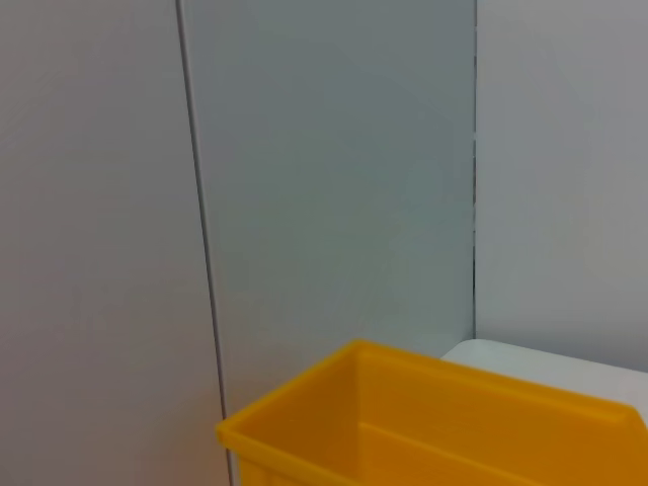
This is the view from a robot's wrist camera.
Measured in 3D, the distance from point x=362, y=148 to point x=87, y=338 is 28.2 cm.
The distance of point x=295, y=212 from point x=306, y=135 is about 5.8 cm.
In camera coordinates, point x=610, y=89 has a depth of 63.6 cm.
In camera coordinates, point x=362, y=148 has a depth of 52.3 cm.
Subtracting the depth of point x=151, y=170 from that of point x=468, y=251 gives 36.7 cm.
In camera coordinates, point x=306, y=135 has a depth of 46.1 cm.
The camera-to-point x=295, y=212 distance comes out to 46.1 cm.
